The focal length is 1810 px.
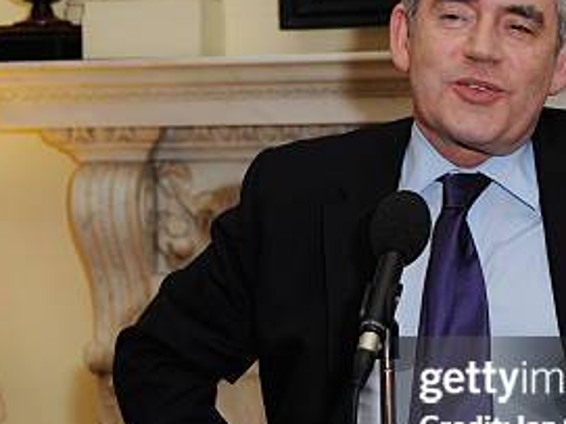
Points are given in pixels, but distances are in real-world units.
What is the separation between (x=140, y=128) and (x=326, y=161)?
0.93 meters

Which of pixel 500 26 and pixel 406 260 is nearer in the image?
pixel 406 260

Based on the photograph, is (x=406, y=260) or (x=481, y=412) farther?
(x=481, y=412)

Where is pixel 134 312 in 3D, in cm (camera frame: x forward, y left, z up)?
(322, 26, -18)

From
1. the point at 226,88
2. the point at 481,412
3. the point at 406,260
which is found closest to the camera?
the point at 406,260

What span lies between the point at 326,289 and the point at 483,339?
0.20 m

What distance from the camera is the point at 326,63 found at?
117 inches

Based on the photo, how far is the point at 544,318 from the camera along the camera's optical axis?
211cm

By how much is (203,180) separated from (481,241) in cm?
112

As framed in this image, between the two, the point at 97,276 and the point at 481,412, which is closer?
the point at 481,412

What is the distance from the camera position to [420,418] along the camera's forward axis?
80.8 inches

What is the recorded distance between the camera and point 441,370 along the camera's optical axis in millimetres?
2083

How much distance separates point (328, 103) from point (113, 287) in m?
0.53

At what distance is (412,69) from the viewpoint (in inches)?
84.2

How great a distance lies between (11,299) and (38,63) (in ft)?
1.82

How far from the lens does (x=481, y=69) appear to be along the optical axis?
2075 mm

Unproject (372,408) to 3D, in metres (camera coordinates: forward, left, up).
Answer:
(2.09, -0.10, -0.23)

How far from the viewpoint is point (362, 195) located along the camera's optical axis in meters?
2.20

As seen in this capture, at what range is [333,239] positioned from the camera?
85.3 inches

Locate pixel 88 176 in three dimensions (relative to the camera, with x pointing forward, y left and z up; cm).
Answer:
(319, 34, 6)

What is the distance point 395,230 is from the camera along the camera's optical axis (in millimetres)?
1608

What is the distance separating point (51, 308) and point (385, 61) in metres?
0.88

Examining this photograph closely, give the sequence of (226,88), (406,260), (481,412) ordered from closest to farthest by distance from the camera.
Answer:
(406,260)
(481,412)
(226,88)
